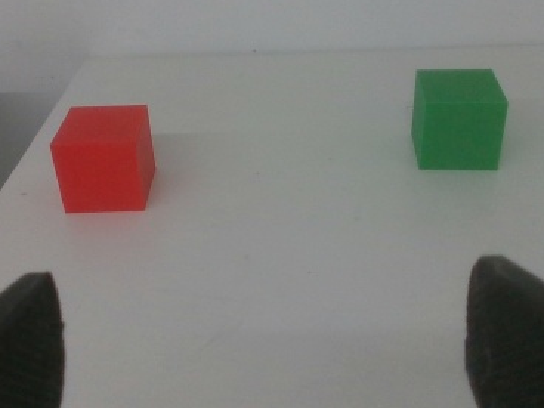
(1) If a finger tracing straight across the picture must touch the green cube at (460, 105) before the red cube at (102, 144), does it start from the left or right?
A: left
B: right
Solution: B
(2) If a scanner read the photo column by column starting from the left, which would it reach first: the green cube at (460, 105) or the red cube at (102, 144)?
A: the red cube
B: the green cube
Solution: A
